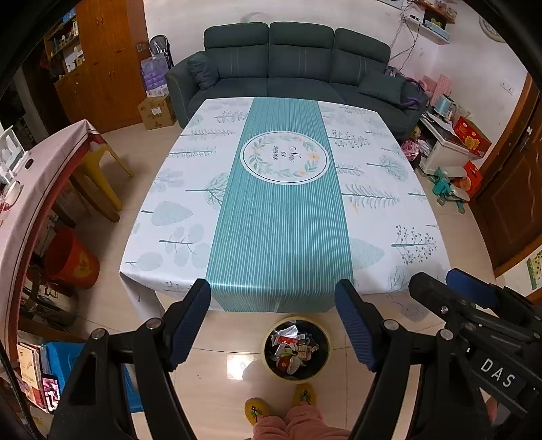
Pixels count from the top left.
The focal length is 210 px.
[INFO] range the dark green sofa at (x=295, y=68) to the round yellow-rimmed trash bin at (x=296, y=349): 201 cm
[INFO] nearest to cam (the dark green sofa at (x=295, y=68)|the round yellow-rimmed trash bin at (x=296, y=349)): the round yellow-rimmed trash bin
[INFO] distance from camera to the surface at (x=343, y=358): 78 cm
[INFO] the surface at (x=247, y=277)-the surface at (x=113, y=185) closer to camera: the surface at (x=247, y=277)
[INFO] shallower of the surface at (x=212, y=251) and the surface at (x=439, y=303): the surface at (x=439, y=303)
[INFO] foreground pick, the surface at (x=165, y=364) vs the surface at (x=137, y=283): the surface at (x=165, y=364)
